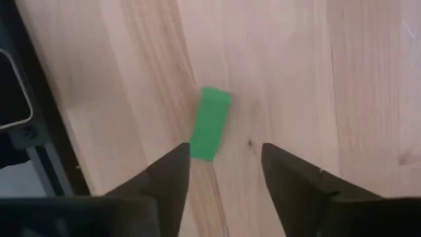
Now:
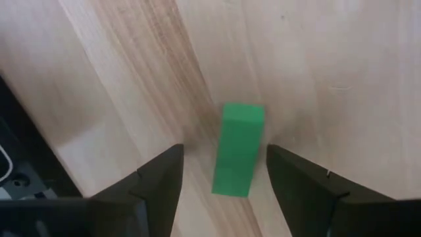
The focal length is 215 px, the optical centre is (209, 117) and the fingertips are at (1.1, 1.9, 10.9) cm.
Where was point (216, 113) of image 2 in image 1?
[197, 92]
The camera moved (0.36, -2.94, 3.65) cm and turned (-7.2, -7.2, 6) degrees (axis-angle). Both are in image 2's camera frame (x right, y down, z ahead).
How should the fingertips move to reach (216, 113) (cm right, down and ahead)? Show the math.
In image 1: (197, 92)
Lens distortion: small
With the camera's turn undone = (197, 92) rotated by (7.2, 7.2, -6) degrees = (220, 64)
Shift in y = 64 − 113 = -49 px
Pixels from centre = 64 − 117 = -53 px
Depth = (focal length × move down − pixels from centre × move ahead) / shift = (215 × (-2.94) − (-53) × 3.65) / (-49) = (-632.1 − (-193.45)) / (-49) = -438.65 / (-49) = 9.0 cm
Right of the camera = (x − centre x) × depth / focal length = (216 − 209) × 9.0 / 215 = 0.3 cm
Down from the camera = (y − centre y) × depth / focal length = (113 − 117) × 9.0 / 215 = -0.2 cm
Offset = (right, down, depth) − fingertips = (0.3, -0.2, 9.0) − (1.1, 1.9, 10.9) = (-0.8, -2.1, -1.9) cm
Would the fingertips close on that exact spot? no
